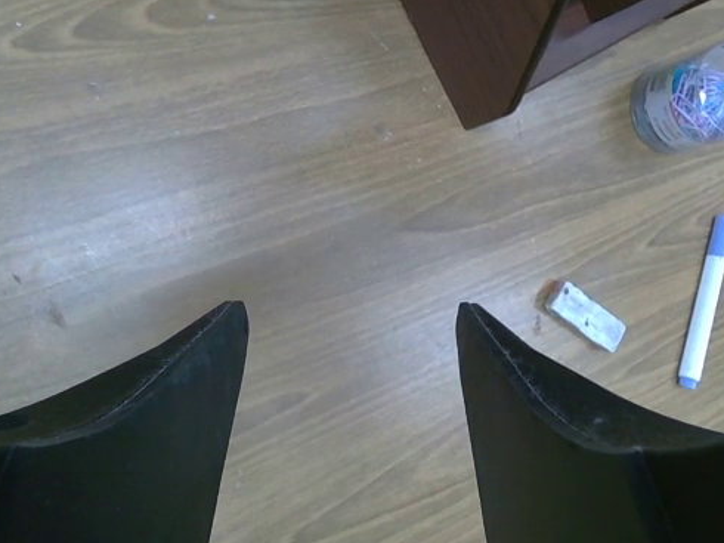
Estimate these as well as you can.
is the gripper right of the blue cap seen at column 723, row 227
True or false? False
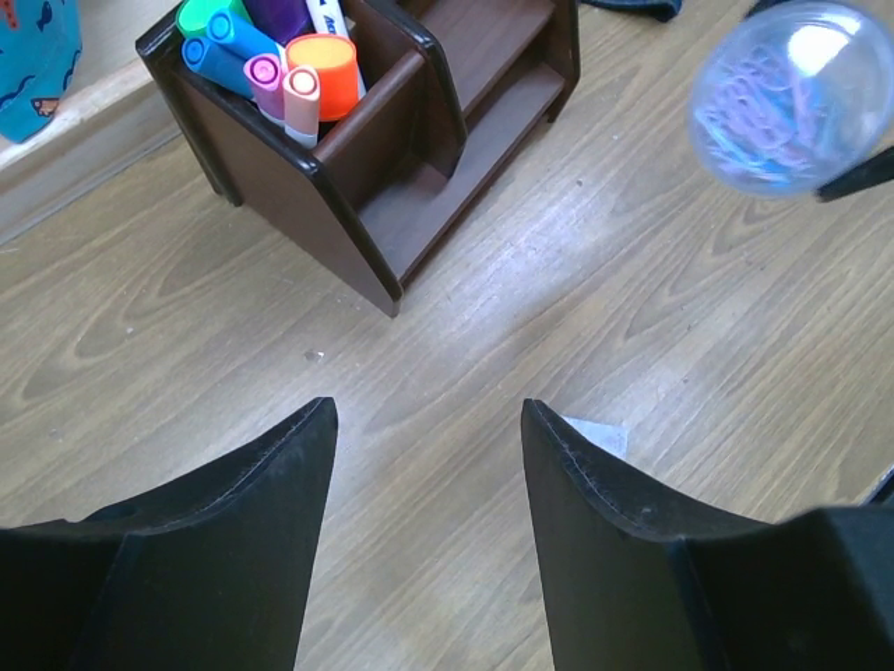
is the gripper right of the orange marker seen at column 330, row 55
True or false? True
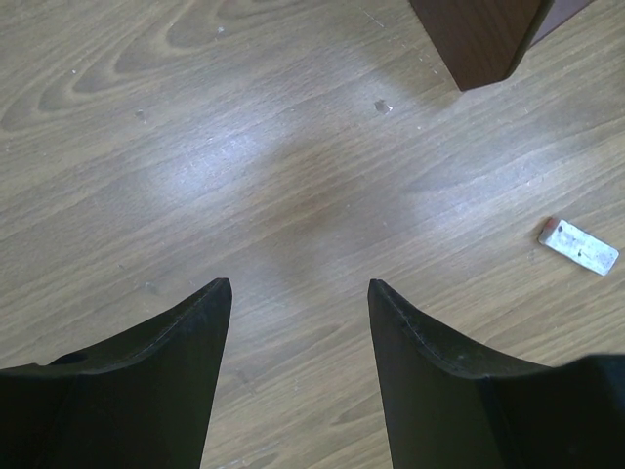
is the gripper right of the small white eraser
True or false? False
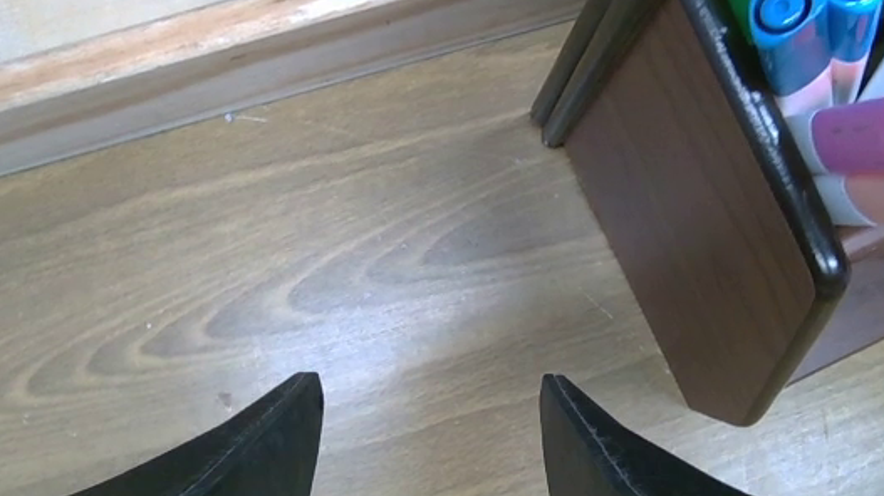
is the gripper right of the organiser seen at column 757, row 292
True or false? False
